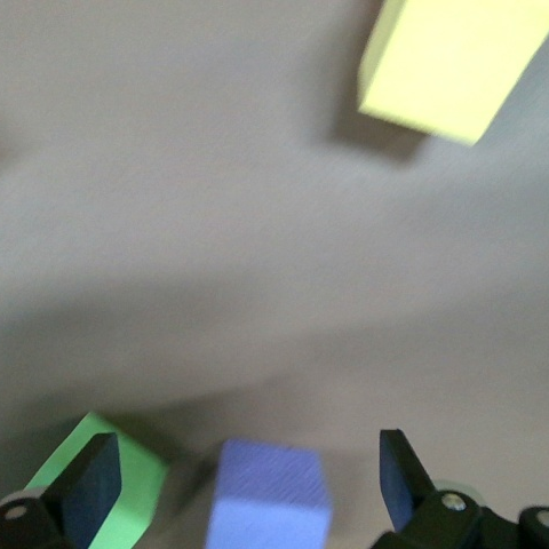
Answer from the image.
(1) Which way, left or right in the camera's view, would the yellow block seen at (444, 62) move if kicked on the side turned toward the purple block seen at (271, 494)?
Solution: Right.
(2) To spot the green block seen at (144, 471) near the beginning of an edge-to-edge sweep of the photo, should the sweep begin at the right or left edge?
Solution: Left.
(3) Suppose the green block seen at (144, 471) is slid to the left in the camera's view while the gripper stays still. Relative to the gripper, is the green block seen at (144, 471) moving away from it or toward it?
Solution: Away from it.
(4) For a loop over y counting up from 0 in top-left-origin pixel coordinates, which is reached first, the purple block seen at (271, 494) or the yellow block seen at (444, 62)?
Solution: The yellow block.
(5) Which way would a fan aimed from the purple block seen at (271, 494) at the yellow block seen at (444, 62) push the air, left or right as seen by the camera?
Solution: Right.
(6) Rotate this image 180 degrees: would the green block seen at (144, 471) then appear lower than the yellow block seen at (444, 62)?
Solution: No.
